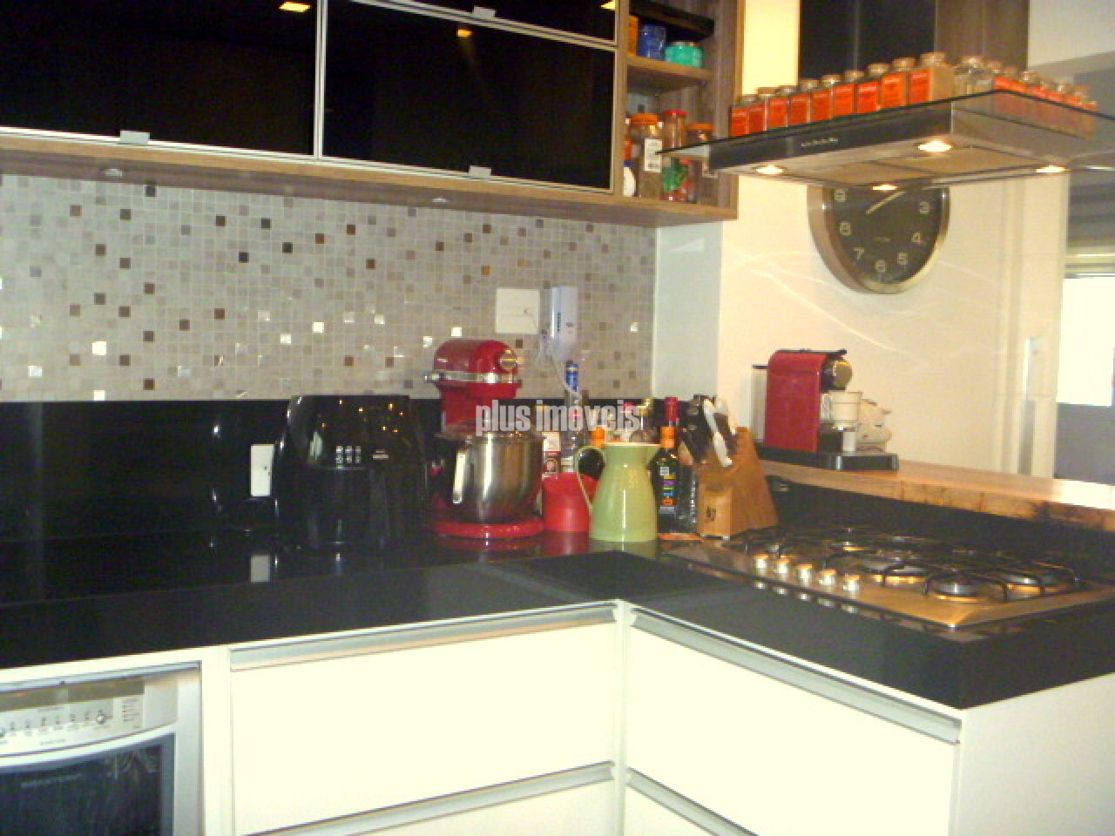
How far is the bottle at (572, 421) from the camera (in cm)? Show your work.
Edge pixels: (574, 361), (574, 468)
Physical span ≈ 25.9 cm
Apparent span = 468 − 361 = 107 px
Focal length ≈ 1130 px
Depth = focal length × physical span / apparent span = 1130 × 25.9 / 107 = 273.5 cm
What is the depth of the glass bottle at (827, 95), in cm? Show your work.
Edge pixels: (829, 75), (818, 121)
Physical span ≈ 8.9 cm
Apparent span = √((829 − 818)² + (121 − 75)²) = 47 px
Depth = focal length × physical span / apparent span = 1130 × 8.9 / 47 = 214.0 cm
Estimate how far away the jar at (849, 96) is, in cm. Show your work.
Edge pixels: (849, 70), (842, 116)
Physical span ≈ 7.9 cm
Apparent span = √((849 − 842)² + (116 − 70)²) = 47 px
Depth = focal length × physical span / apparent span = 1130 × 7.9 / 47 = 189.9 cm
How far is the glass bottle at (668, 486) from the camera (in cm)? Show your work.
Edge pixels: (666, 425), (666, 533)
Physical span ≈ 24.7 cm
Apparent span = 533 − 425 = 108 px
Depth = focal length × physical span / apparent span = 1130 × 24.7 / 108 = 258.4 cm
